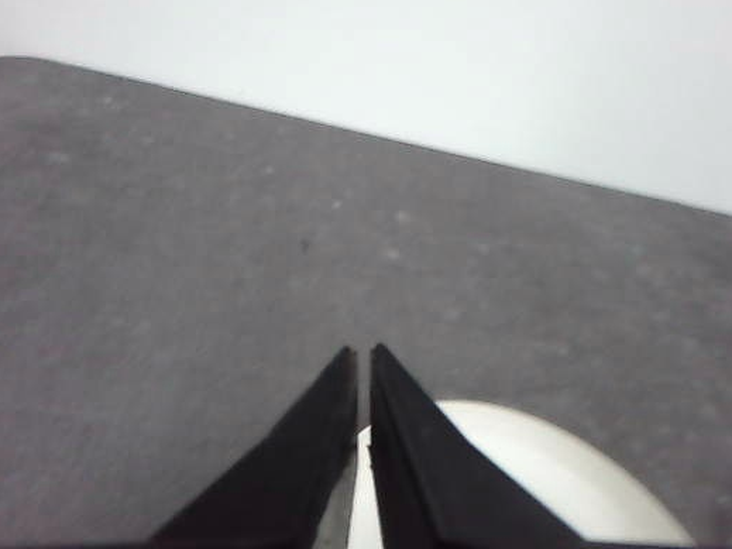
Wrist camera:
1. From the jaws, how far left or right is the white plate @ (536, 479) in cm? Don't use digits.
Ten centimetres to the right.
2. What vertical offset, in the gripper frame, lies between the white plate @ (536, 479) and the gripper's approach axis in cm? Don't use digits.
Twenty centimetres down.
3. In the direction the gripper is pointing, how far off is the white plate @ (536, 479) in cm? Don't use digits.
Eighteen centimetres.
